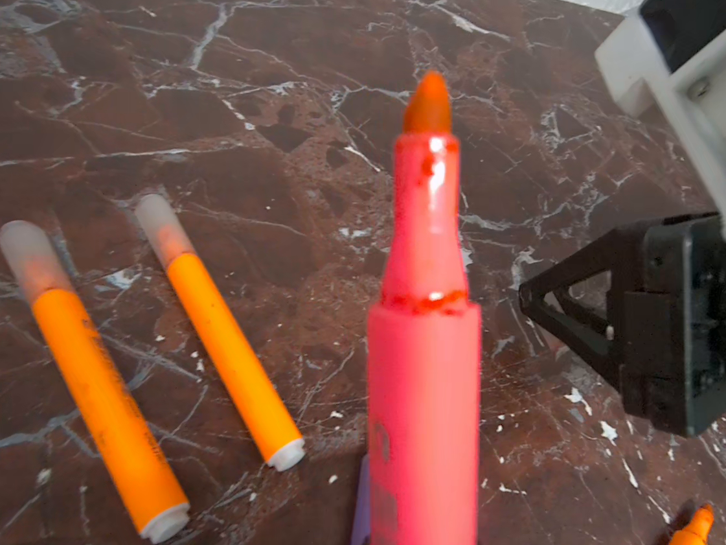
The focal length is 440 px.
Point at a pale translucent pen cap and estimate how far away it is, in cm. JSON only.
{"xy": [22, 240], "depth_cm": 17.5}
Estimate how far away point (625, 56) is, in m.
0.16
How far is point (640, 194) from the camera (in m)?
0.38
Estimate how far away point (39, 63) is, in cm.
23.8
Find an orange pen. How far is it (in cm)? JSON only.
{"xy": [139, 470], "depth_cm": 14.8}
